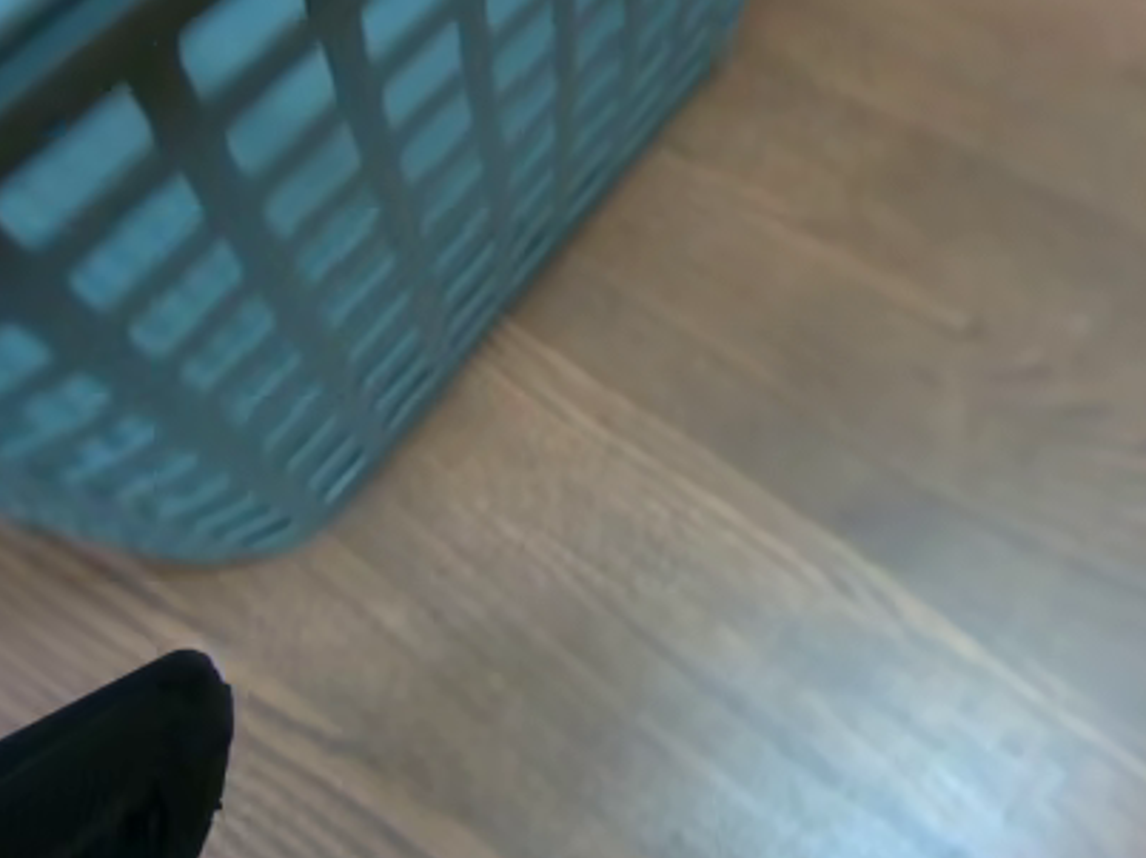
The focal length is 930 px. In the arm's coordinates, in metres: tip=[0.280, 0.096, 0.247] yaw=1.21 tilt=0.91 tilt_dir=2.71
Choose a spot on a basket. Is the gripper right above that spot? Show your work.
Basket: at (169, 249)
Where the gripper would land: (637, 787)
Offset right in the picture ~ -0.092 m
Offset up in the picture ~ 0.080 m
Picture right, in the arm's axes = (cos(yaw), sin(yaw)) = (cos(1.21), sin(1.21)) = (0.353, 0.936)
Picture up, in the arm's axes = (-sin(yaw), cos(yaw)) = (-0.936, 0.353)
Move = offset right * picture right + offset up * picture up = -0.092 * (0.353, 0.936) + 0.080 * (-0.936, 0.353) = (-0.107, -0.058) m
Goal = tip + move = (0.280, 0.096) + (-0.107, -0.058) = (0.173, 0.038) m
Distance to move = sqrt((-0.107)**2 + (-0.058)**2) = 0.122 m
Lined up (within 0.02 m)? 0.122 >= 0.02, so no
